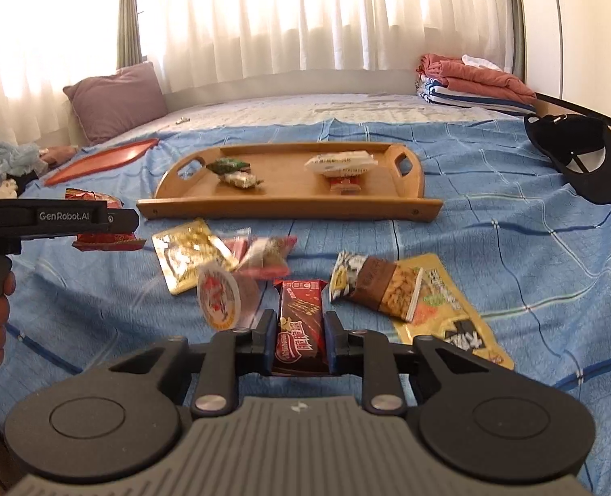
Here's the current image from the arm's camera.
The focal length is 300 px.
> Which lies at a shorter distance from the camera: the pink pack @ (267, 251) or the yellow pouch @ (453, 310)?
yellow pouch
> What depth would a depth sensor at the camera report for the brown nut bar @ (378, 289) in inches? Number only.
8.6
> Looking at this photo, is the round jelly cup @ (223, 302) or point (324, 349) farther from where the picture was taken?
round jelly cup @ (223, 302)
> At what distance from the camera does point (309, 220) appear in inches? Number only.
13.3
